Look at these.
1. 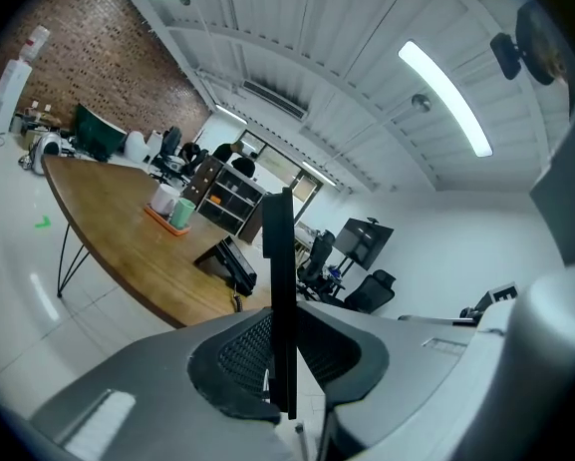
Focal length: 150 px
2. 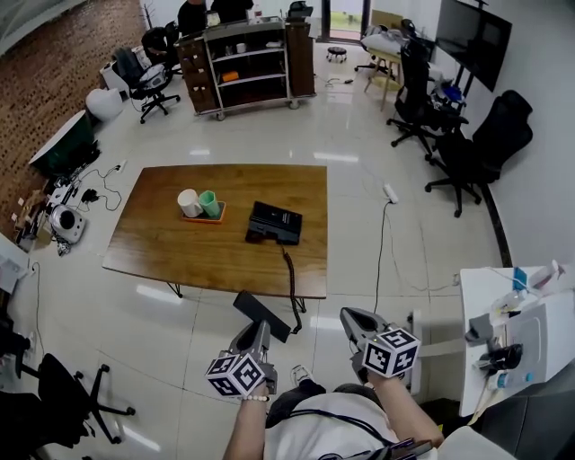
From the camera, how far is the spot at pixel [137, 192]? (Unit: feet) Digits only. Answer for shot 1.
1.4
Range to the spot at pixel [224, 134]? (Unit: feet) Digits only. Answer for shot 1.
12.8
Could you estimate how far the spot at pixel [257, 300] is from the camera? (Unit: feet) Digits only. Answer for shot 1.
1.4
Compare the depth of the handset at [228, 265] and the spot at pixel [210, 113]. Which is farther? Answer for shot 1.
spot at pixel [210, 113]
